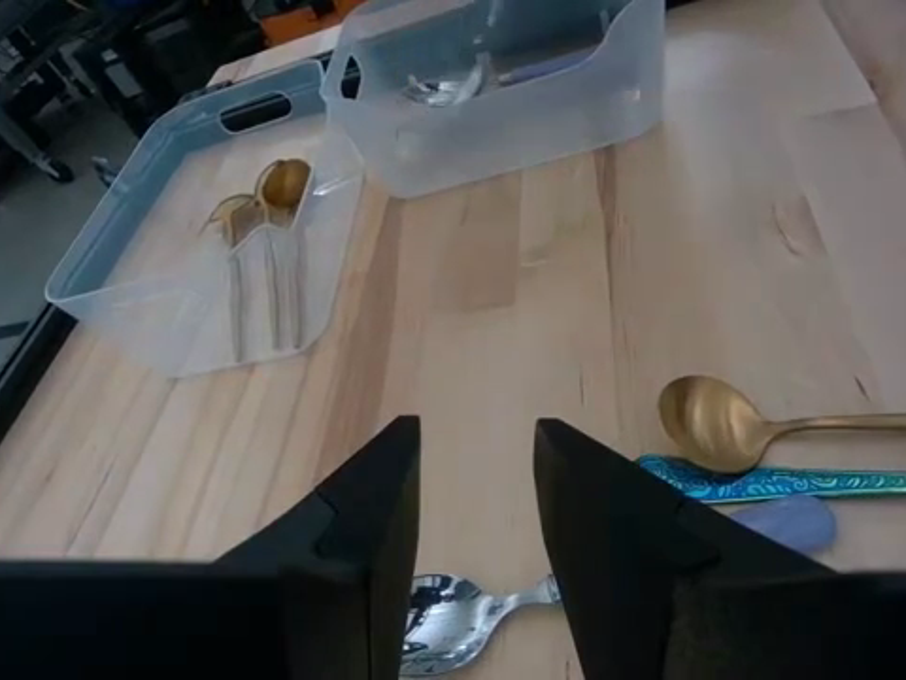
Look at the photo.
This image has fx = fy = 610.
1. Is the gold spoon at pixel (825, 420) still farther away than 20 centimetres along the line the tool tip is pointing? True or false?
false
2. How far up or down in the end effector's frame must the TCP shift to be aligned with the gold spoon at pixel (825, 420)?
It's 4.4 centimetres down.
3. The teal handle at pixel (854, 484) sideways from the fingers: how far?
Maybe 12.9 centimetres right.
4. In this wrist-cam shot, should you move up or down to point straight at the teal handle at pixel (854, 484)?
Down.
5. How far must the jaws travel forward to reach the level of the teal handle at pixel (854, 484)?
About 7.7 centimetres along the axis.
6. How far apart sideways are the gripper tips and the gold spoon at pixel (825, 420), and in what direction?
That's 13.0 centimetres right.
